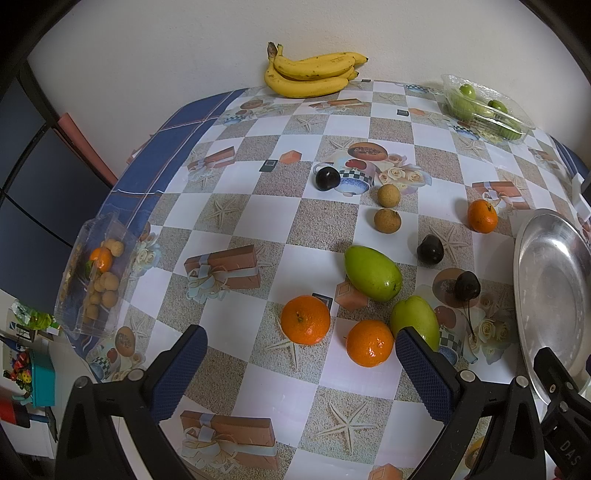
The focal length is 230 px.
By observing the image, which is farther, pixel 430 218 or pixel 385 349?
pixel 430 218

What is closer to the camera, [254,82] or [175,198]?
[175,198]

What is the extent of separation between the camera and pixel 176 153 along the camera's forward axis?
1.248 feet

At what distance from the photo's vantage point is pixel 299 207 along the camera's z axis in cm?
25.1

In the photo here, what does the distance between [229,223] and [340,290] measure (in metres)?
0.152

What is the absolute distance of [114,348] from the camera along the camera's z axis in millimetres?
219

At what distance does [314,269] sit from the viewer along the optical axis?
21.5cm

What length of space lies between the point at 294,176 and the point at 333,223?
89mm

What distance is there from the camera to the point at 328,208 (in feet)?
0.797

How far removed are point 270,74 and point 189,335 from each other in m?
0.487

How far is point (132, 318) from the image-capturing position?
9.29 inches

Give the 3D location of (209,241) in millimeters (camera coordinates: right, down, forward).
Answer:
(-107, -22, 257)

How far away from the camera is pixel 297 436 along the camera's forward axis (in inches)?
5.89

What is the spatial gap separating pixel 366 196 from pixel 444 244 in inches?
4.00

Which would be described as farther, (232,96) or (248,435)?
(232,96)

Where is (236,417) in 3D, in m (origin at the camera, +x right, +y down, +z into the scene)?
(-0.058, 0.144, 0.164)

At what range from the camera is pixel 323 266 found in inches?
8.47
